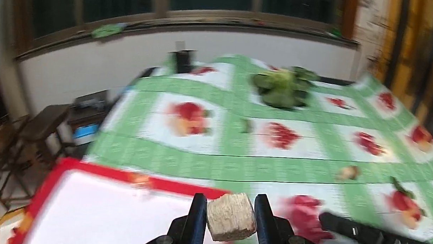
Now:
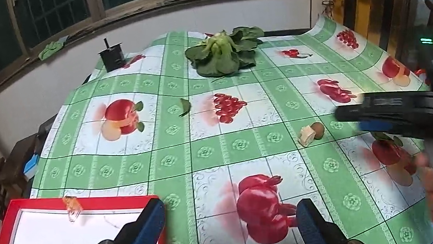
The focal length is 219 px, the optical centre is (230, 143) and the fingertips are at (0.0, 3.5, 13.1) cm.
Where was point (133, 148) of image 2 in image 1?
[199, 148]
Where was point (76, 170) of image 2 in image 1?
[140, 152]
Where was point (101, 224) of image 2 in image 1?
[164, 205]
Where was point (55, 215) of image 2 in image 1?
[115, 185]
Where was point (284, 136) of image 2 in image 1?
[327, 171]
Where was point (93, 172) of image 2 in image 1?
[157, 158]
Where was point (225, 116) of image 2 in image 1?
[281, 143]
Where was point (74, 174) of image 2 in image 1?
[138, 154]
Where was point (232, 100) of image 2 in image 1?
[288, 132]
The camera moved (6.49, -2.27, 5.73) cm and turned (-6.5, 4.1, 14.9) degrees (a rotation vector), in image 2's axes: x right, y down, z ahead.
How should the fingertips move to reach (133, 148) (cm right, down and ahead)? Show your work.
In image 1: (199, 148)
Lens distortion: too large to triangulate
Depth by eye ≈ 30.8 cm
Right of the camera ≈ -14.7 cm
Down from the camera ≈ 0.8 cm
From the fingertips = (right, down, depth) - fingertips = (-14.7, 0.8, 30.8) - (0.0, 3.5, 13.1) = (-14.7, -2.7, 17.7) cm
If I closed now, would that point be between the fingertips? no
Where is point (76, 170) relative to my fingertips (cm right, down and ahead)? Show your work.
In image 1: (140, 152)
Lens distortion: too large to triangulate
Depth by eye ≈ 26.1 cm
Right of the camera ≈ -22.7 cm
Down from the camera ≈ 4.0 cm
From the fingertips = (right, down, depth) - fingertips = (-22.7, 4.0, 26.1) - (0.0, 3.5, 13.1) = (-22.7, 0.5, 13.0) cm
If I closed now, would that point be between the fingertips? no
